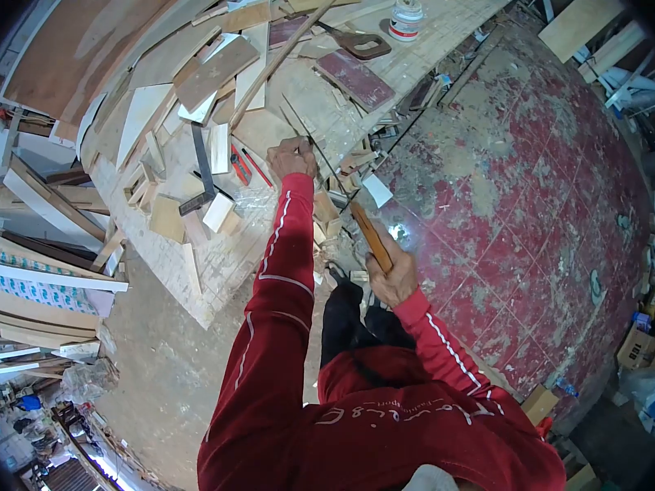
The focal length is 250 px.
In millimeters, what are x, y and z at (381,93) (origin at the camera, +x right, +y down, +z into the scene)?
(124, -354, 498)

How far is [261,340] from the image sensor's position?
0.887 ft

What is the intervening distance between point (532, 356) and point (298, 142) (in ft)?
5.757

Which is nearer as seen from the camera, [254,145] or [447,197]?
[254,145]

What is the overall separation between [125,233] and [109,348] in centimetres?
197.6

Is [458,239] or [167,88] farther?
[458,239]

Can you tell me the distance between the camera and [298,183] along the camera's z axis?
1.409 ft

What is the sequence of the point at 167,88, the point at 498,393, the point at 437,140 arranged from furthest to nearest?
the point at 437,140
the point at 167,88
the point at 498,393

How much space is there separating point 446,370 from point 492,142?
125.8cm

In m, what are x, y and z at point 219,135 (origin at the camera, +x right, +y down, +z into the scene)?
(-0.266, -0.275, 0.541)

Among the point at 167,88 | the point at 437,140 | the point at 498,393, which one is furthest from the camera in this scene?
the point at 437,140

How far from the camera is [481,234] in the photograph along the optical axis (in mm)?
1092

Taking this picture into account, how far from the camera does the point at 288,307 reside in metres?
0.318

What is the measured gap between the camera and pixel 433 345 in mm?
347

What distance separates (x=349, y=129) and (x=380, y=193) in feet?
2.039

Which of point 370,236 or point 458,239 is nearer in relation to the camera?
point 370,236

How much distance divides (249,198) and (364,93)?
14.44 inches

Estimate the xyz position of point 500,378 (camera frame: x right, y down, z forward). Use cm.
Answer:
(109.0, 82.2, 113.7)

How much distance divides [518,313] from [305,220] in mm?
1385

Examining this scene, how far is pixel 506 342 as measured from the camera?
1.102m

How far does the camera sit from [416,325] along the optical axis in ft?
1.161

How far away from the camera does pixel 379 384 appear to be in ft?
1.341

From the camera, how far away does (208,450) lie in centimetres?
14.7
